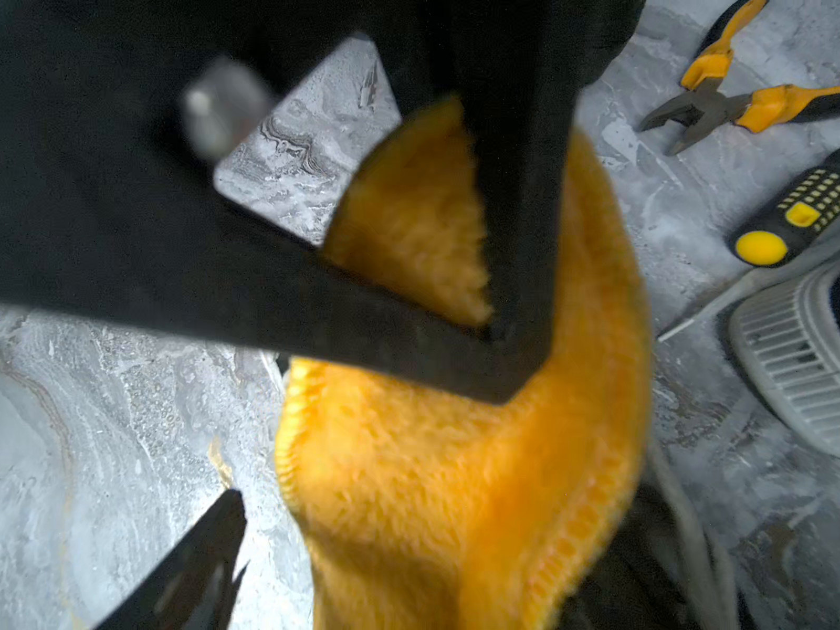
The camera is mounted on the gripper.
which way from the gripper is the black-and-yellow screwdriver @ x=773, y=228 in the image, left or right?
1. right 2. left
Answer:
1
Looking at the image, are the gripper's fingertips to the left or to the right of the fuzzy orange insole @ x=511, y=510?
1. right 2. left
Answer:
2
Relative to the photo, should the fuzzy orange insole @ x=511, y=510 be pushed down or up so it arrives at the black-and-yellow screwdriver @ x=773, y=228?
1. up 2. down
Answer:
1
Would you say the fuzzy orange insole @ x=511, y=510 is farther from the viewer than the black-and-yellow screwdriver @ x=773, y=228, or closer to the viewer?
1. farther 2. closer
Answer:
2
